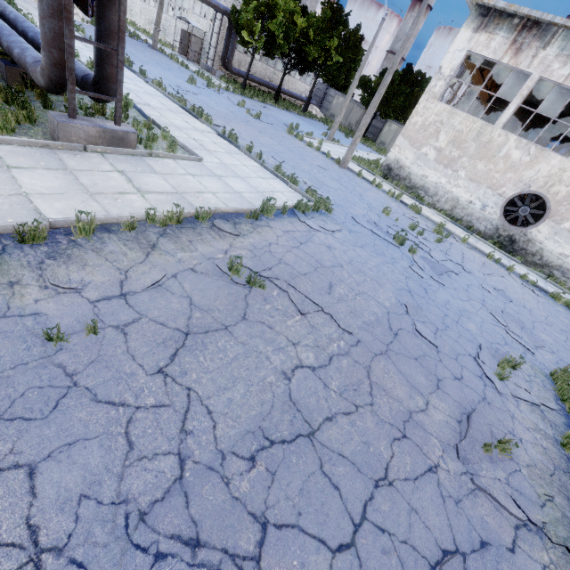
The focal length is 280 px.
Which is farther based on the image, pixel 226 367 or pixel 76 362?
pixel 226 367

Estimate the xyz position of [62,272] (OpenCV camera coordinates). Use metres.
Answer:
(-3.11, -0.18, 3.98)

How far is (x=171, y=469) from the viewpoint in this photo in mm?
2811

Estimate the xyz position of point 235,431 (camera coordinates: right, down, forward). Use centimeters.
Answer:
(-58, 171, 332)

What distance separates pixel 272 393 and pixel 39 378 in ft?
8.53

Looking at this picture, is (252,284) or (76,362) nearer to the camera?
(76,362)

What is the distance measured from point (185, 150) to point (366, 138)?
121 feet

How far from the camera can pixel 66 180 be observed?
5.76 meters

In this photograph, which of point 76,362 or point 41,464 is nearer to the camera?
point 41,464

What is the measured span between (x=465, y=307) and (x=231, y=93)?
2529cm

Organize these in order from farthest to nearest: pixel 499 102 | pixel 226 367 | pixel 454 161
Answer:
pixel 499 102
pixel 454 161
pixel 226 367

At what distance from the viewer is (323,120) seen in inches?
1409

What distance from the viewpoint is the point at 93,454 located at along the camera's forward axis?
8.75ft

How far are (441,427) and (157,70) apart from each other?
80.0ft

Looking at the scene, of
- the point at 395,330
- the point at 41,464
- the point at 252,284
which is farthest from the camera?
the point at 395,330

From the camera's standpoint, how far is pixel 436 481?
385cm

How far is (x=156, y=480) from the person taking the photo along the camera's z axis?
2703 mm

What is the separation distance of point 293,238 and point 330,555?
6346mm

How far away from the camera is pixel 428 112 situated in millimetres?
18219

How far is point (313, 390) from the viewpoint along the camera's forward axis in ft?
13.8

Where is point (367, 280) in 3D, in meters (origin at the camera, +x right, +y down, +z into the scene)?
(2.19, -0.13, 7.59)

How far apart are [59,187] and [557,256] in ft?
73.8

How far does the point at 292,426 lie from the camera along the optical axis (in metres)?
3.65
